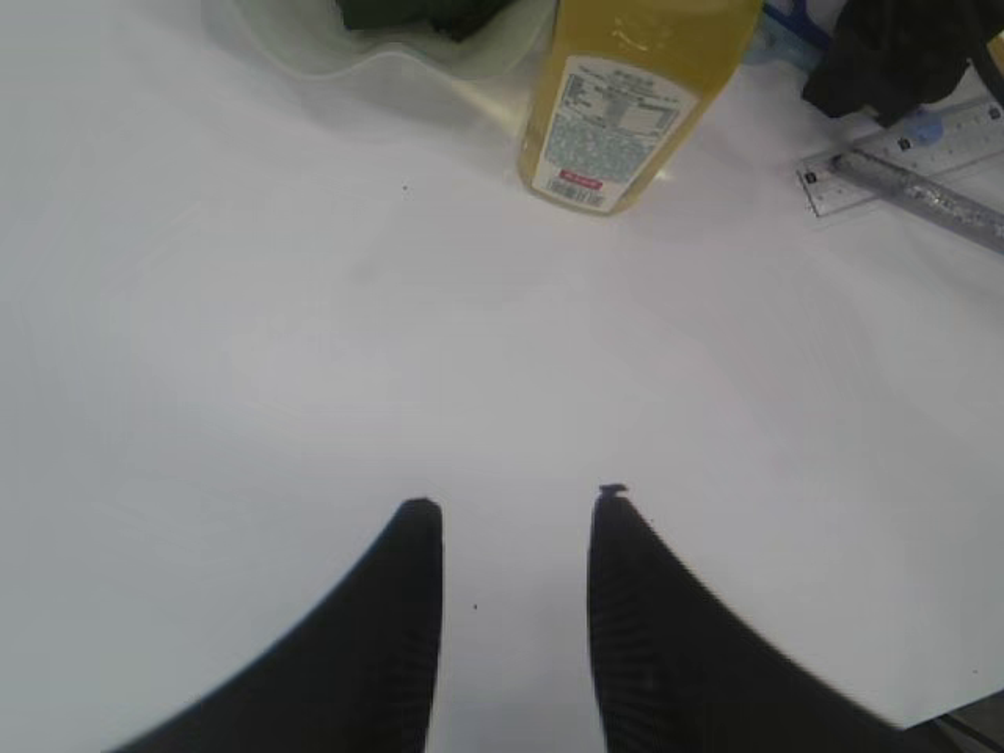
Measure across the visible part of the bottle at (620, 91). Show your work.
Real span ~ 5.4 cm
Edges: (543, 72), (703, 113)
Span in pixels = sqrt((703 - 543)**2 + (113 - 72)**2) = 165 px
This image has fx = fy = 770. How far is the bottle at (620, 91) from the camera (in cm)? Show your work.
Distance = focal length * real span / span in pixels = 770 * 5.4 / 165 = 25.2 cm
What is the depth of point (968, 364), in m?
0.365
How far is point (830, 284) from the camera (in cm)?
36.3
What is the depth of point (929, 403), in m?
0.360
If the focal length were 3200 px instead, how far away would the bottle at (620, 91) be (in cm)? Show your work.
Distance = focal length * real span / span in pixels = 3200 * 5.4 / 165 = 104.7 cm
